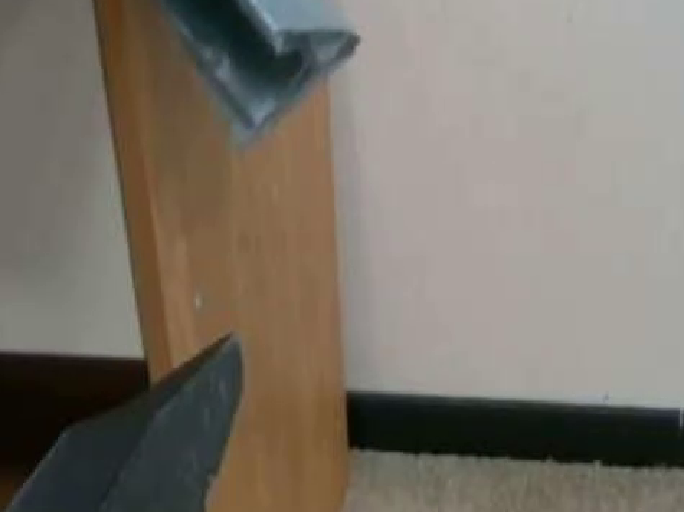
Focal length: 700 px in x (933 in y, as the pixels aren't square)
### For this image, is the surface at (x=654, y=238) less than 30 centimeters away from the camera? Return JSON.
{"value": false}

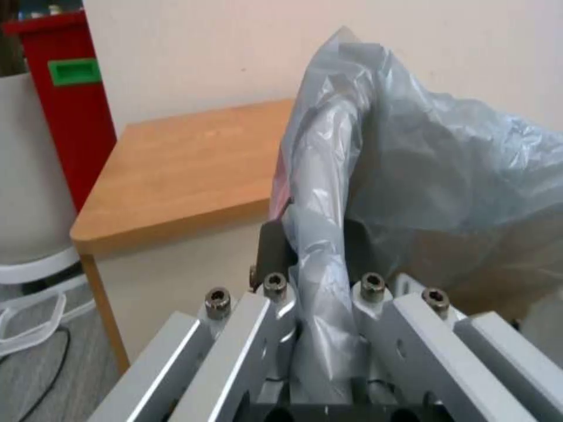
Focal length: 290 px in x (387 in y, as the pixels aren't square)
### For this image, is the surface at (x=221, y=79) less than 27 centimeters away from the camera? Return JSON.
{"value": false}

